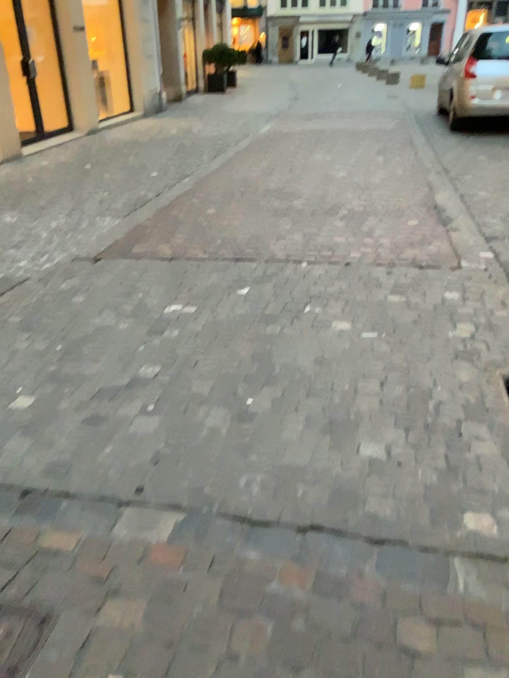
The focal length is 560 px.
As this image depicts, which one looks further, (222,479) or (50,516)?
(222,479)

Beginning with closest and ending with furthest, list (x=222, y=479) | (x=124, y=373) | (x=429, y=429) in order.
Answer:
(x=222, y=479) → (x=429, y=429) → (x=124, y=373)

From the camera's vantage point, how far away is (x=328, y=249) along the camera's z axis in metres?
3.97

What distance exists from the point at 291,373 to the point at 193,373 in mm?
433

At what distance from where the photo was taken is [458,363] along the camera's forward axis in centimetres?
254

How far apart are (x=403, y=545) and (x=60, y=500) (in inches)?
41.8

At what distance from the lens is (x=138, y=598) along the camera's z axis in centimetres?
144

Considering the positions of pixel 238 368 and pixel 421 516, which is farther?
pixel 238 368

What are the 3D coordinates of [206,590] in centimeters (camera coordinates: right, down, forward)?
(-12, 68, 146)

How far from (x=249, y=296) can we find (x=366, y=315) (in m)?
0.68

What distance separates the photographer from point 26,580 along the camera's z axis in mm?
1515

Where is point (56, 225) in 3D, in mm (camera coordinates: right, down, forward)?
(-1656, -892, 4684)

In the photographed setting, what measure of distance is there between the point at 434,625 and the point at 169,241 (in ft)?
11.1

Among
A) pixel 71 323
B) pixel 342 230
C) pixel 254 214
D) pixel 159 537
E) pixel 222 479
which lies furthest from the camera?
pixel 254 214

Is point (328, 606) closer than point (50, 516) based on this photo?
Yes

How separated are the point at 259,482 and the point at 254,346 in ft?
3.07

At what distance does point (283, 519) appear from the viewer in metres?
1.70

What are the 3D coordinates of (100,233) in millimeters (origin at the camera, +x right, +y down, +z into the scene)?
(-1224, -791, 4484)

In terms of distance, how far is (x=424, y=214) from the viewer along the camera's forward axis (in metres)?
4.55

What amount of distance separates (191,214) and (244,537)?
3.48m

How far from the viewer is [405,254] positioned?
3896 mm

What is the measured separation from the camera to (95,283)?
357cm

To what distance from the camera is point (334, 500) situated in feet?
5.78
